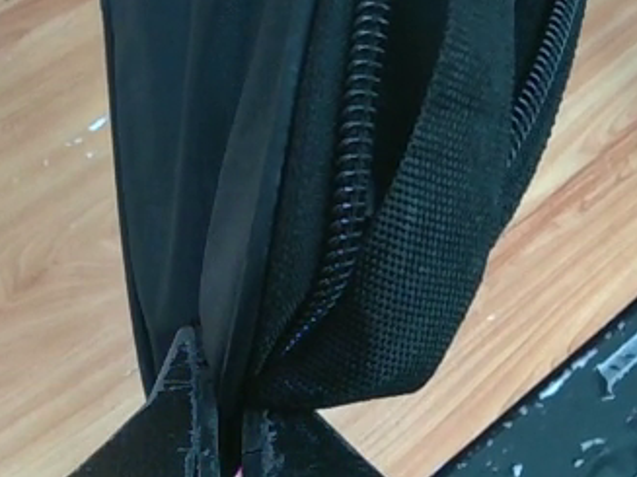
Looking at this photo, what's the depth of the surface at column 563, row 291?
42.3 cm
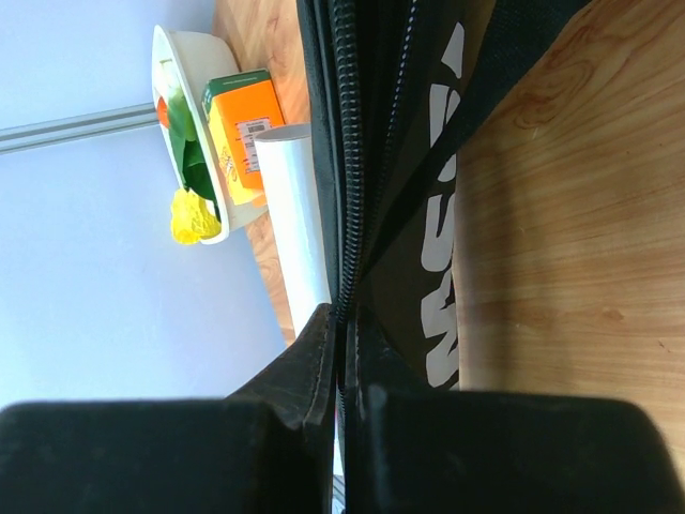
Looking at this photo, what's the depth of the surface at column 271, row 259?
74.3 cm
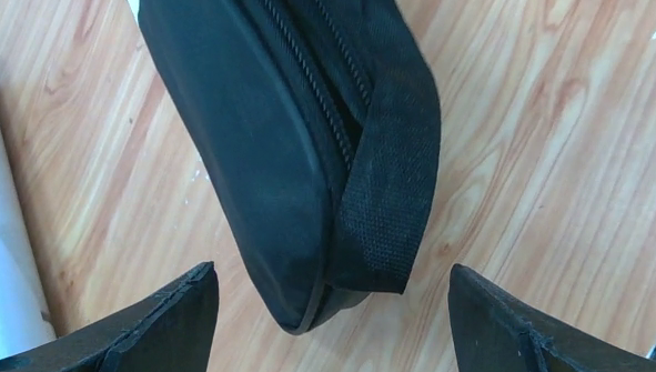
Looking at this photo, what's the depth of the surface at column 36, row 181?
32.2 cm
